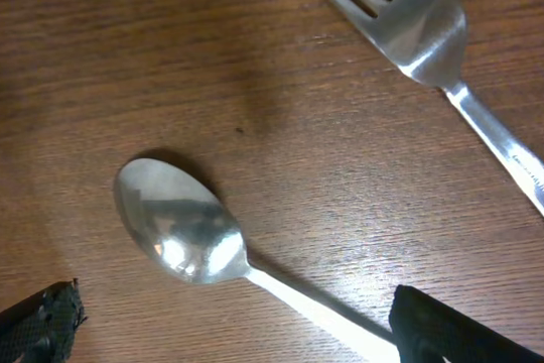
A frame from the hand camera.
wrist image vertical delta from the gripper axis to the thin metal utensil handle seen at x=535, y=179 (m; positive means up) = +0.012
the fork depth along approach from the fingertips (m) = 0.066
finger-to-spoon gap (m) = 0.057
pre-approach fingertip alignment for the fork (m; use signs: + is right and up) = [+0.070, +0.072]
the thin metal utensil handle seen at x=535, y=179 left/right of gripper = right
